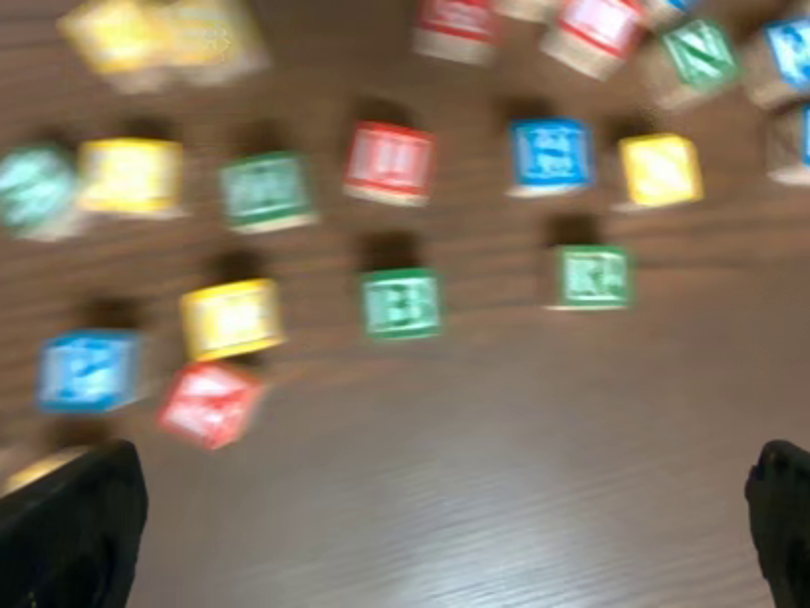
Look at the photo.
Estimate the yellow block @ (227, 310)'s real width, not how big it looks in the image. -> 3.9 cm.
